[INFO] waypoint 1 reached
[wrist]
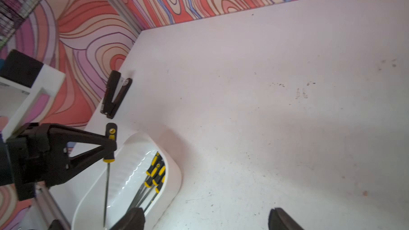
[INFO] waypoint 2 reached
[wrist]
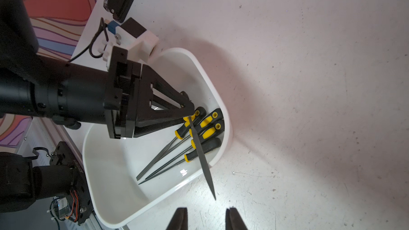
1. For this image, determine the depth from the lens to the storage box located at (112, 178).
Approximately 10.5 in.
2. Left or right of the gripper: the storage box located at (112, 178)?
Hmm, left.
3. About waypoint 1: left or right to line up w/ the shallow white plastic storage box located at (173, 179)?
Left, as far as I can tell.
